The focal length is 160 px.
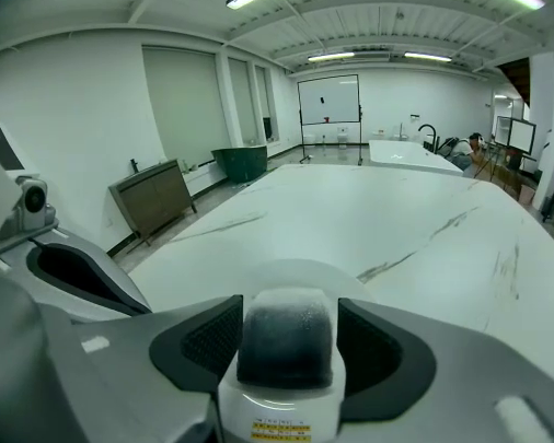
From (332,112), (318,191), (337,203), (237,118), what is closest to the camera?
(337,203)

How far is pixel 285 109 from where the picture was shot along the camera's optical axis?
4.525 m

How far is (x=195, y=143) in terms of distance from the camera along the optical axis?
2758 mm

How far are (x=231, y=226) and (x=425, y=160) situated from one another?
1960 millimetres

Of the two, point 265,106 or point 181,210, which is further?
point 265,106

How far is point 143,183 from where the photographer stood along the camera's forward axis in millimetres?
1617

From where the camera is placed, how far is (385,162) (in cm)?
110.3

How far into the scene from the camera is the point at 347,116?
9.021 ft

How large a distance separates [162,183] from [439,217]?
2.368 m

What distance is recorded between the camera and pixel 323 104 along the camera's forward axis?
280.0 centimetres

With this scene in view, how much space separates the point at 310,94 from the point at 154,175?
10.182ft

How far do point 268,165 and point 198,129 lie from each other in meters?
1.717

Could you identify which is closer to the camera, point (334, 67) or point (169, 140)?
point (169, 140)

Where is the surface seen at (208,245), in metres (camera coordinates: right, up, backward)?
(-0.106, -0.037, -0.247)

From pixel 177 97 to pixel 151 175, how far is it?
5.435 feet

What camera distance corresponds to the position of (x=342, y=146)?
4.571 metres

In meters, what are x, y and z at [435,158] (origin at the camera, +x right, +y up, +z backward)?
(1.582, 0.642, -1.170)

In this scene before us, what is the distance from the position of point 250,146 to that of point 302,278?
4275 mm

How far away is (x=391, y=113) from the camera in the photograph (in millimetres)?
3759

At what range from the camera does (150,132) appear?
1.837 metres

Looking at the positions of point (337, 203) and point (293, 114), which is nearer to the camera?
point (337, 203)

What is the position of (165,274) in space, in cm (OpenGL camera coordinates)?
(-15.6, -7.3, -20.6)

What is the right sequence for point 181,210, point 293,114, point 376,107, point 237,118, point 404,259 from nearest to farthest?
point 404,259, point 181,210, point 237,118, point 376,107, point 293,114
